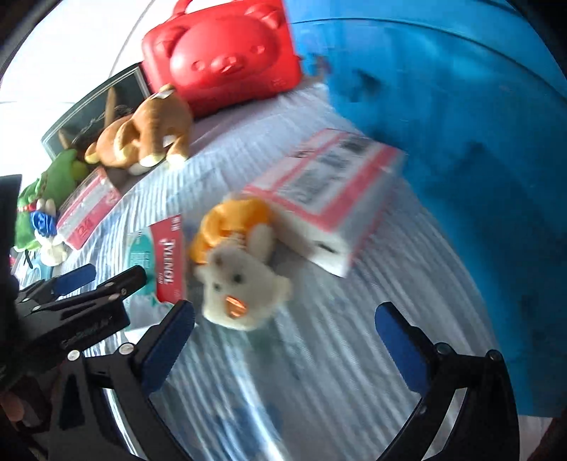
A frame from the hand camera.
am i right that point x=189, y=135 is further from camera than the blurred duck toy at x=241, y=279 Yes
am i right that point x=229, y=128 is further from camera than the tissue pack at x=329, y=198 Yes
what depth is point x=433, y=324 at 12.3cm
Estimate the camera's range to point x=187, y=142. 26.8cm
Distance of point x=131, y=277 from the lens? 13.5cm
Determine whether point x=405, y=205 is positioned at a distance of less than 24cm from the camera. Yes
